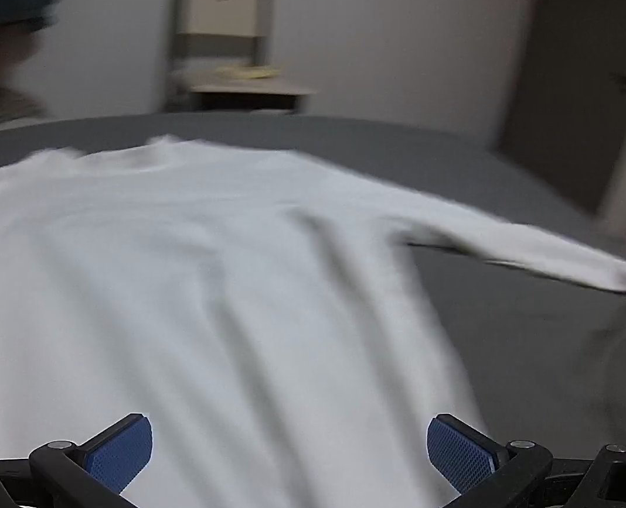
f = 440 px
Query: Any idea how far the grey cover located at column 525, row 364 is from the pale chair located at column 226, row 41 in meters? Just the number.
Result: 1.78
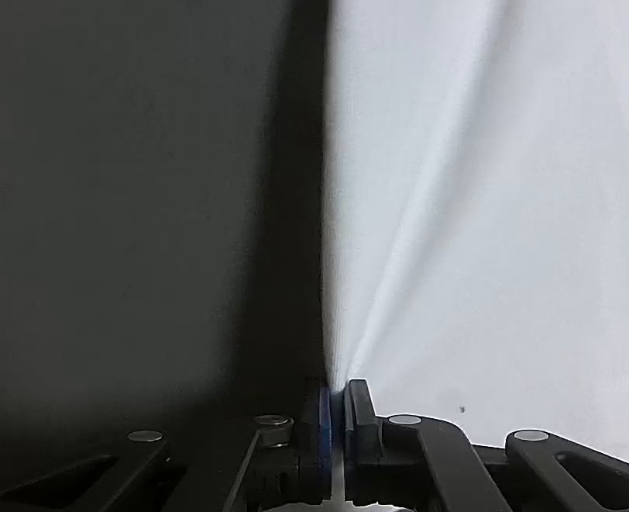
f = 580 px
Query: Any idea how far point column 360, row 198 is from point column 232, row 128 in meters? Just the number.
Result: 0.04
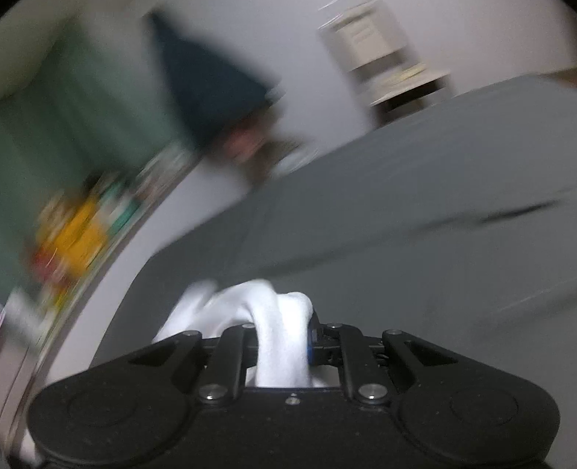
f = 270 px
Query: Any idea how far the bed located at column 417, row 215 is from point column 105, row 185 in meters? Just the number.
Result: 1.59
